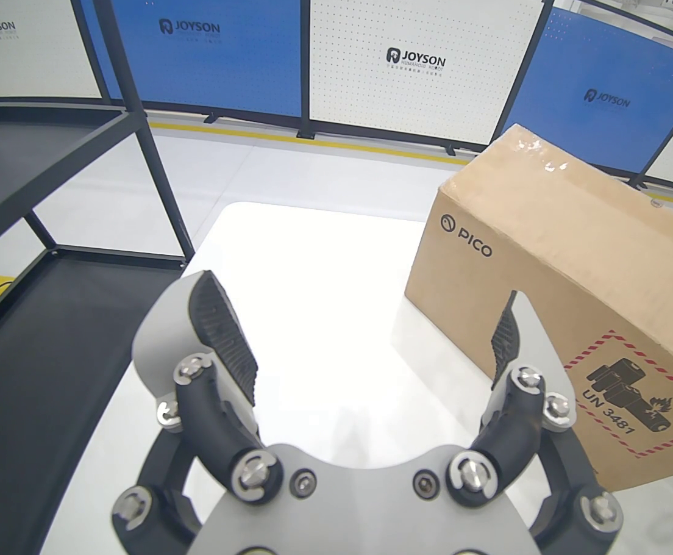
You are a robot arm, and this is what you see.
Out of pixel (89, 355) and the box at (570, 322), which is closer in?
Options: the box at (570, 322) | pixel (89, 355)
the box at (570, 322)
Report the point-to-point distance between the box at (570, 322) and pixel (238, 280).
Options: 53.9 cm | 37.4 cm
37.4 cm
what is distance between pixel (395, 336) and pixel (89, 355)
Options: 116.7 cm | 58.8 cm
58.8 cm
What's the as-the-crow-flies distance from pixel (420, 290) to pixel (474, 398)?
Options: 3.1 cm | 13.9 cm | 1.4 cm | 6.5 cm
13.9 cm
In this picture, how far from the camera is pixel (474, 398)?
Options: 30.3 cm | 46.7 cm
30.3 cm
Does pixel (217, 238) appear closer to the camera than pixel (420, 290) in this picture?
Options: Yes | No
No
